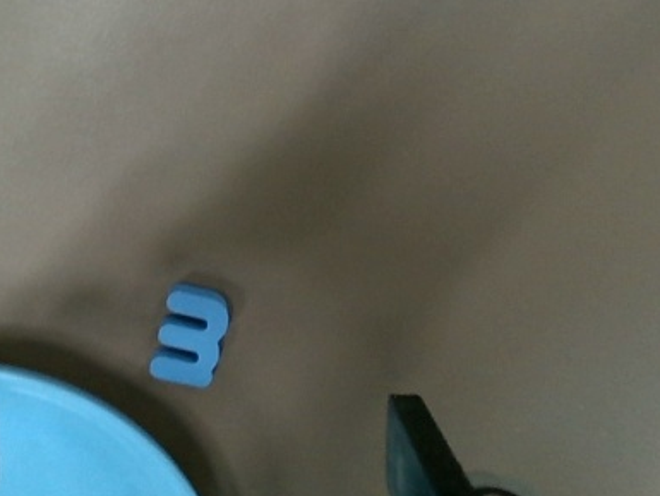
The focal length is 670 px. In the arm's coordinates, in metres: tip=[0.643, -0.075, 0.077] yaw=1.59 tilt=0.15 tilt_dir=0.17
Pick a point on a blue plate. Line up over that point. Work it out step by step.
Blue plate: pixel (76, 479)
Going straight down, the gripper lands at: (202, 272)
Offset right in the picture ≈ -0.051 m
Offset up in the picture ≈ -0.080 m
Picture right, in the arm's axes = (cos(yaw), sin(yaw)) = (cos(1.59), sin(1.59)) = (-0.019, 1.000)
Picture up, in the arm's axes = (-sin(yaw), cos(yaw)) = (-1.000, -0.019)
Move = offset right × picture right + offset up × picture up = -0.051 × (-0.019, 1.000) + (-0.080) × (-1.000, -0.019) = (0.081, -0.049) m
New position = tip + move = (0.643, -0.075) + (0.081, -0.049) = (0.724, -0.124) m
Distance to move = √(0.081² + (-0.049)²) = 0.095 m
Lined up before the move (within 0.02 m)? 0.095 ≥ 0.02, so no
